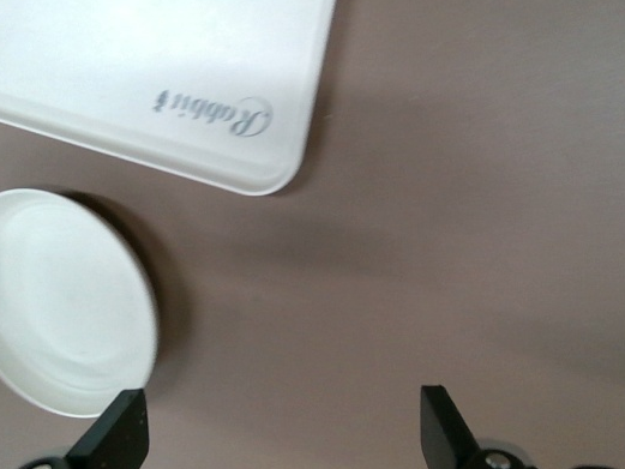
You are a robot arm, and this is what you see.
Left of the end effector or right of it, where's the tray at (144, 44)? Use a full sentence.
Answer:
To grasp the tray at (144, 44), the jaws have to slide left.
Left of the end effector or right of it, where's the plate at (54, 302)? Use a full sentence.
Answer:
To grasp the plate at (54, 302), the jaws have to slide left.
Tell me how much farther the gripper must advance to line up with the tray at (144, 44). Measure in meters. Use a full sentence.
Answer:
Along where the gripper points, the separation between its tips and the tray at (144, 44) is 0.170 meters.
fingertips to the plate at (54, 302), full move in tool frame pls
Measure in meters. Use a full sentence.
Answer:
Measured from the fingertips in the gripper's own frame, the plate at (54, 302) lies 0.212 meters to the left, 0.033 meters down and 0.234 meters forward.
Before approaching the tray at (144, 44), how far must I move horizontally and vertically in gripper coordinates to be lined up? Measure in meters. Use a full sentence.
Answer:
The sideways and vertical offset from the gripper's axis to the tray at (144, 44) is 0.103 meters to the left and 0.164 meters up.
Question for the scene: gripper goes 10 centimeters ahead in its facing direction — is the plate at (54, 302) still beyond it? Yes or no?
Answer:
Yes
